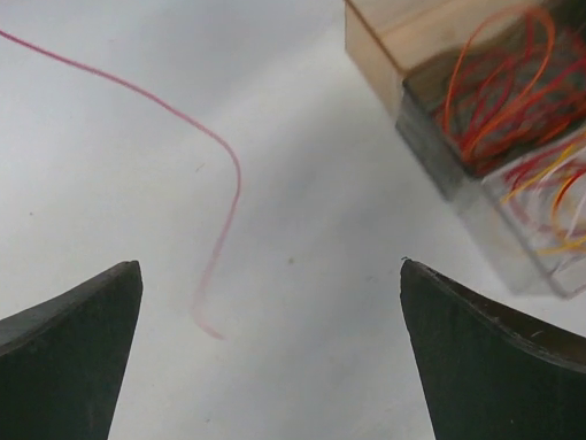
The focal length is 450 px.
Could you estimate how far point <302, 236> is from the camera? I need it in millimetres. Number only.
336
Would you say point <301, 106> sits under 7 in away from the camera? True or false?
False.
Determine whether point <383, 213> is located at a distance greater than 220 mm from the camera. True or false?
True.
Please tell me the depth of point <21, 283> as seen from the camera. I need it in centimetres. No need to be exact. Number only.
34
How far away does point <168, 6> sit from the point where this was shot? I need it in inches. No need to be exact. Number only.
16
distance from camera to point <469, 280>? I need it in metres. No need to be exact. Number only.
0.32
